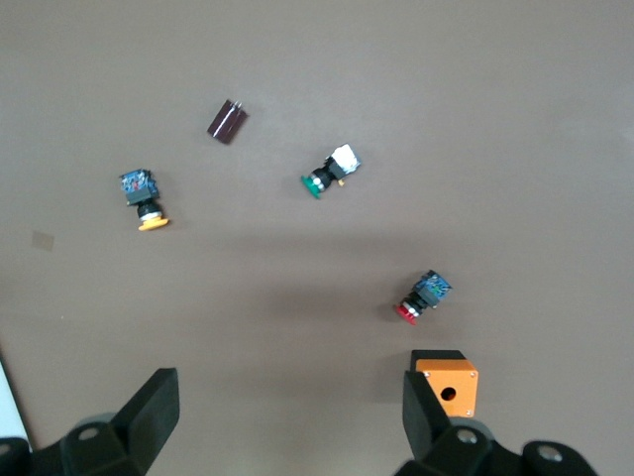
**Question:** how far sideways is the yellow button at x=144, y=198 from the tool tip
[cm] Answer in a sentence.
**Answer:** Seen from the wrist camera, the yellow button at x=144, y=198 is offset from the fingertips by 22.0 cm left.

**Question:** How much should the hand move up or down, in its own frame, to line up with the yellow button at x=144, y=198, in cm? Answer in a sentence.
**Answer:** In the wrist camera image, the vertical offset of the yellow button at x=144, y=198 from the gripper's pointing line is 7.3 cm up.

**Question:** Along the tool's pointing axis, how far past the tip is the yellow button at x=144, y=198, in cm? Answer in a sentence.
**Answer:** Along where the gripper points, the separation between its tips and the yellow button at x=144, y=198 is 35.9 cm.

